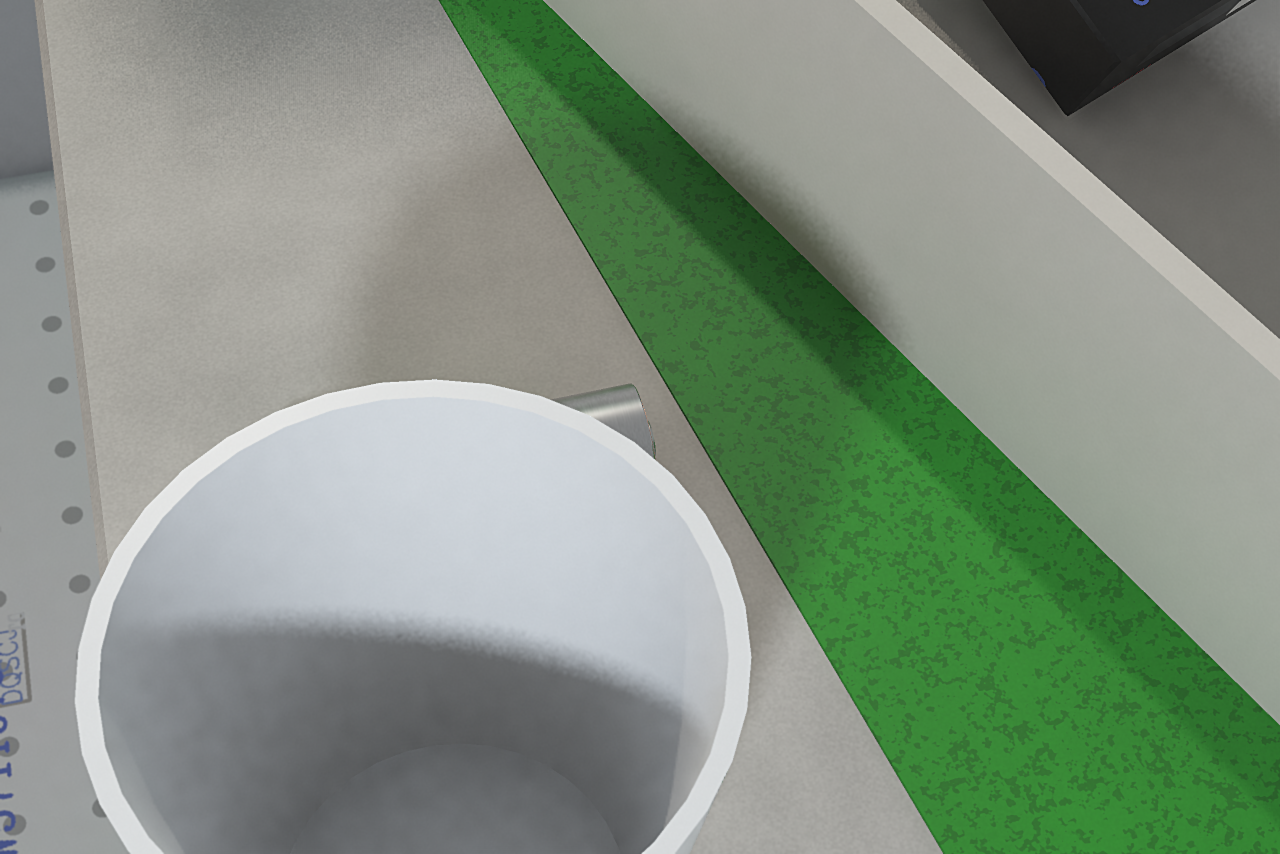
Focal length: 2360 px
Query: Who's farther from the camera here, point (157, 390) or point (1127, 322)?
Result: point (157, 390)
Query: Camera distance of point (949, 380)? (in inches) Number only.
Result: 17.2
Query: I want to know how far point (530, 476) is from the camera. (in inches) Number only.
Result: 13.6
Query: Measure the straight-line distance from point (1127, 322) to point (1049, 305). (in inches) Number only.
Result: 0.8
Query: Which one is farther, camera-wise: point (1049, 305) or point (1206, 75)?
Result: point (1206, 75)
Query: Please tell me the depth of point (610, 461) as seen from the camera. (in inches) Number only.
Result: 13.1
